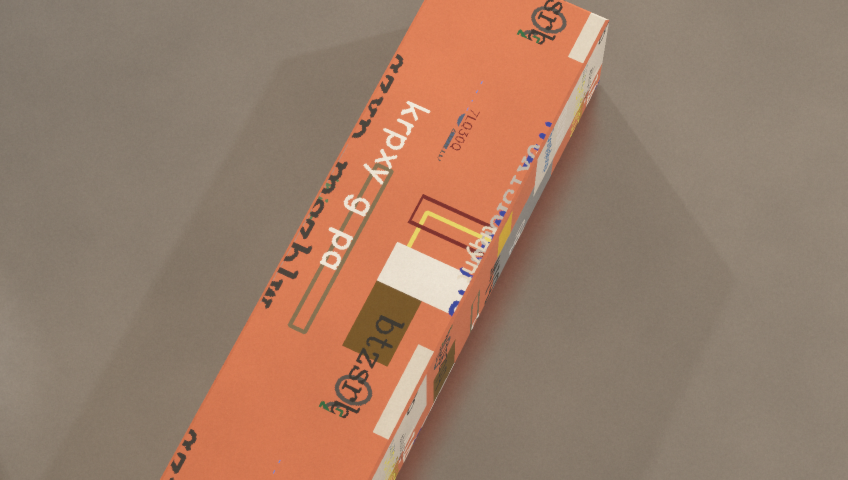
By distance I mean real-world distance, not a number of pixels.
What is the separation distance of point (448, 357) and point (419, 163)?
0.168 feet

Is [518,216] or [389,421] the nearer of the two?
[389,421]

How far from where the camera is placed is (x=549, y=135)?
0.607 m

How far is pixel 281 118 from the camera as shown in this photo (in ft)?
2.135

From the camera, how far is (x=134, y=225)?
0.639 meters

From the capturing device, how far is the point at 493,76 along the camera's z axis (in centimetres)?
61.2

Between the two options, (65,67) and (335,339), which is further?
(65,67)

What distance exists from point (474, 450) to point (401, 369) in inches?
1.75

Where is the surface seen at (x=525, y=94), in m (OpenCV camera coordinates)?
(0.027, -0.038, 0.610)

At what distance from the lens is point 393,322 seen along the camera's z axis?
1.926 feet

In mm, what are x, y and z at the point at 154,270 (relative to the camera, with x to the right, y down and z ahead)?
(-73, 8, 634)

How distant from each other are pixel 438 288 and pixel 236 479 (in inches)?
2.78

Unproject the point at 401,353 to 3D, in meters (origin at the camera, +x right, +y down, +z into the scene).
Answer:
(-0.006, 0.028, 0.584)

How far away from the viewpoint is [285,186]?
2.110 ft

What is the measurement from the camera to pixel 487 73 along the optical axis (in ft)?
2.010

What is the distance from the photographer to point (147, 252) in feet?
2.087

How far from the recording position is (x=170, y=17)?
0.663 m

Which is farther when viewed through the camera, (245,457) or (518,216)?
(518,216)

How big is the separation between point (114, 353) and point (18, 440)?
0.034m

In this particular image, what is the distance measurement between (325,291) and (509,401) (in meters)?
0.064
